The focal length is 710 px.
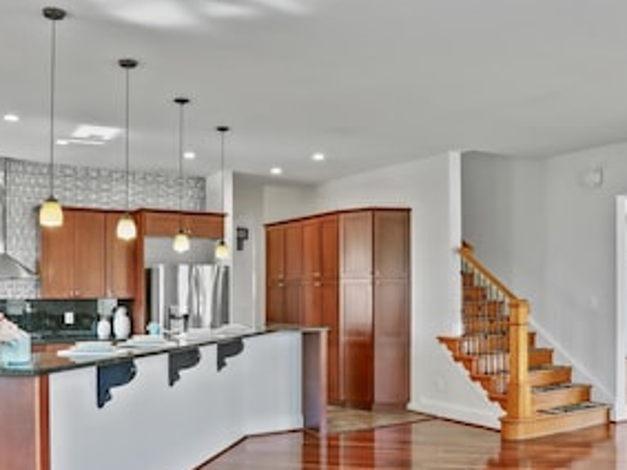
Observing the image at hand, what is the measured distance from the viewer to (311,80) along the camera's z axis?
5.05 meters

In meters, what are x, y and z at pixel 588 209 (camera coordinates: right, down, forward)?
(2.96, -0.26, 7.67)

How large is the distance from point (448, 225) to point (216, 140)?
8.60 ft

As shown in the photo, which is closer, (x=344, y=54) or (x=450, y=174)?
(x=344, y=54)

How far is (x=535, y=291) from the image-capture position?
8168mm

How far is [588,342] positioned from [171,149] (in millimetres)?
4895

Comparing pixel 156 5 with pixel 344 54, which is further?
pixel 344 54

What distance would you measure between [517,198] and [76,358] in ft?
19.7

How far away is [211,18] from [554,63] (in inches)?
90.3

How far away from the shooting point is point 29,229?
7.88 m

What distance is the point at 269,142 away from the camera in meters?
7.13

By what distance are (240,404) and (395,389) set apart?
2.47 meters

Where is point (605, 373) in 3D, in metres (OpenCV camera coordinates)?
(3.07, 1.47, 7.37)

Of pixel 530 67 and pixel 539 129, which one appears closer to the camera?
pixel 530 67

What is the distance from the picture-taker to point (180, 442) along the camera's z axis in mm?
4823

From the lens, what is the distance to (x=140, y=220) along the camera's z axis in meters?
8.14

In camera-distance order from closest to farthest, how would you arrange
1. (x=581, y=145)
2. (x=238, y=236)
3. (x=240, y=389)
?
(x=240, y=389), (x=581, y=145), (x=238, y=236)

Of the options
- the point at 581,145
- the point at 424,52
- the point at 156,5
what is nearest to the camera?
the point at 156,5

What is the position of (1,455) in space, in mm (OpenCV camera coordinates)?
(-1303, 921, 2870)

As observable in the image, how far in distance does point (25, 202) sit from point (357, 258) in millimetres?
3791

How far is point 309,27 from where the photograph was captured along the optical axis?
4028 mm

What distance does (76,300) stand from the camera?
8.12 m

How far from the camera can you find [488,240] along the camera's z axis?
8263mm
